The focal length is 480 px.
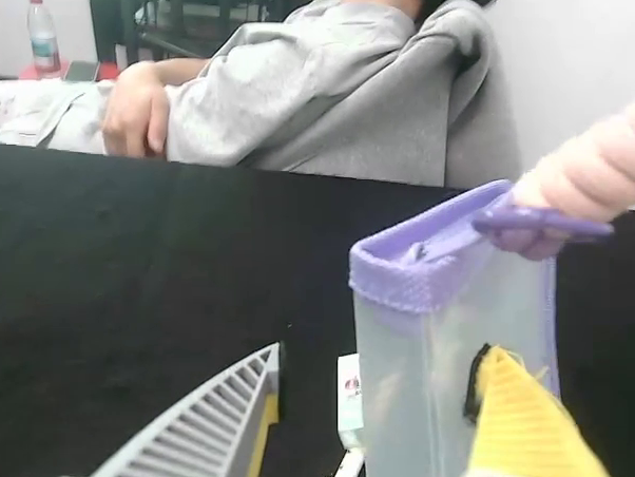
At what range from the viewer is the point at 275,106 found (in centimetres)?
54.1

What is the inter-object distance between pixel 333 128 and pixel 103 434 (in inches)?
15.47

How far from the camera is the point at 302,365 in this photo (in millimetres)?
328

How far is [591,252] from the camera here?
45.1 cm

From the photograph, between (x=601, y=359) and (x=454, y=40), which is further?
(x=454, y=40)

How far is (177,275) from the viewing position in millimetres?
369

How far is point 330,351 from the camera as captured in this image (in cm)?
33.9

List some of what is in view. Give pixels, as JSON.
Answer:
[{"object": "pouch", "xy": [428, 271]}]

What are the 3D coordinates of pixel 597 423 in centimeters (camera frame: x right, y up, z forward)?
(18.3, -12.1, 31.7)

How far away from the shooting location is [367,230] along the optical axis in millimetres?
444

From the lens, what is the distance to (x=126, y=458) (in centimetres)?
7.9

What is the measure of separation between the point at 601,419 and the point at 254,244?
11.06 inches

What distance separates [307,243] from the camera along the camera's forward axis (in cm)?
41.8

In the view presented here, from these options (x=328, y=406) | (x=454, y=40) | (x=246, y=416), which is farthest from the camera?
(x=454, y=40)

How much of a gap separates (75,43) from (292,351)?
178.8 centimetres

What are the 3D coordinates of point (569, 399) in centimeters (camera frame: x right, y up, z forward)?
(16.9, -10.8, 32.8)

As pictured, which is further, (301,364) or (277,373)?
(301,364)

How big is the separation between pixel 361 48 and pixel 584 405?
403 mm
